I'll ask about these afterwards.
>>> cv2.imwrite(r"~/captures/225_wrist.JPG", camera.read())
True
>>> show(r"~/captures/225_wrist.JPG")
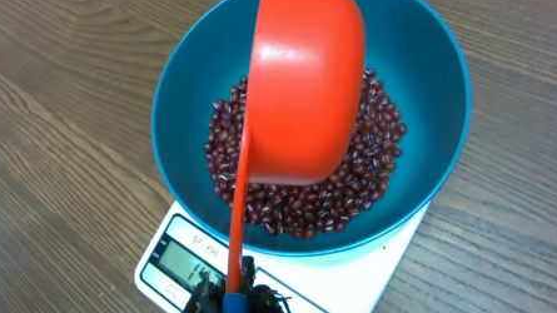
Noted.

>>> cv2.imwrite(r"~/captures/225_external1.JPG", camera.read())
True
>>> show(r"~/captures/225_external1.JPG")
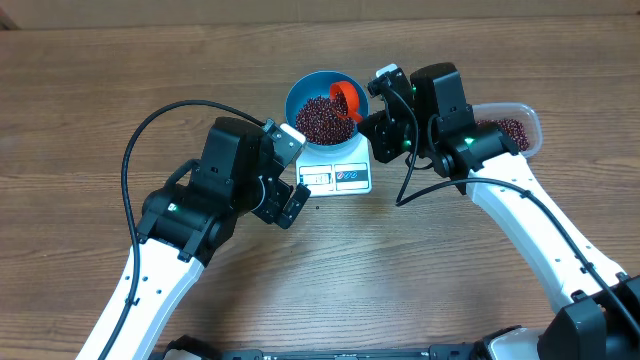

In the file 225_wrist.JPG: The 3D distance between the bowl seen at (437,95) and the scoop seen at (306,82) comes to 6 inches.
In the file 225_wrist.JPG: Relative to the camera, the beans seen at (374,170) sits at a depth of 10 inches.
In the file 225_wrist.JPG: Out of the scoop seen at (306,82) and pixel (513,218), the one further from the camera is pixel (513,218).
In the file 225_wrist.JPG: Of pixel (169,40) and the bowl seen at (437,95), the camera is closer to the bowl seen at (437,95).
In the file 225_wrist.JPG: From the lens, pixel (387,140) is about 10 inches away.
